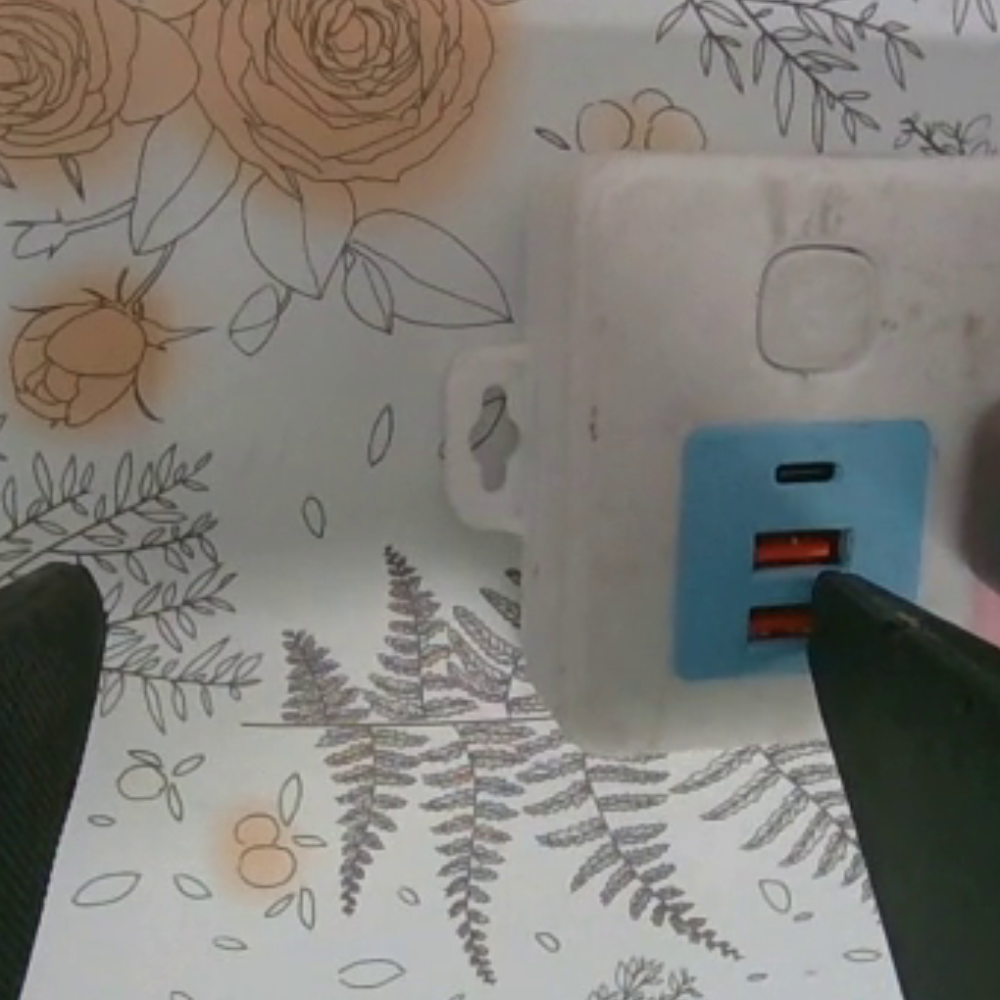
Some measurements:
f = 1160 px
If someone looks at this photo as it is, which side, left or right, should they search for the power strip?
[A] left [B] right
B
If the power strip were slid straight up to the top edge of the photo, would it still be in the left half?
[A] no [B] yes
A
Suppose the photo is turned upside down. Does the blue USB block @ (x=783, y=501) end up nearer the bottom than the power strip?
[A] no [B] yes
A
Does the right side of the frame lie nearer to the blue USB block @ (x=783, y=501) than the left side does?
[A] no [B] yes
B
